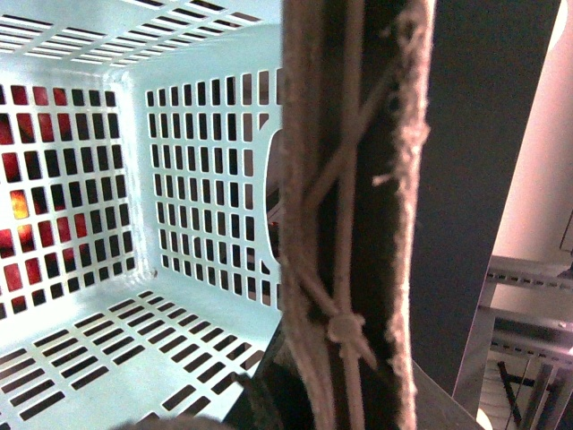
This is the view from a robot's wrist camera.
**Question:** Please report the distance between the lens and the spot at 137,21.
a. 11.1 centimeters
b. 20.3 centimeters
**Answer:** b. 20.3 centimeters

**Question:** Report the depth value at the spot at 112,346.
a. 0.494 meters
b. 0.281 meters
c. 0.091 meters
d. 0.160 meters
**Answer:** b. 0.281 meters

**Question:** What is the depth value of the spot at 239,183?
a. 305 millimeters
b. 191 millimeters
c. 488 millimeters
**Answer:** a. 305 millimeters

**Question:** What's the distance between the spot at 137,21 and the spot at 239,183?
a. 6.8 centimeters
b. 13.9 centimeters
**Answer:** b. 13.9 centimeters

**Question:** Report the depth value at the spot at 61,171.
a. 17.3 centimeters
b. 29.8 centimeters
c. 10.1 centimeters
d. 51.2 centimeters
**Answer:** b. 29.8 centimeters

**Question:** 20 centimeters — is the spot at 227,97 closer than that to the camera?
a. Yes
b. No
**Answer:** b. No

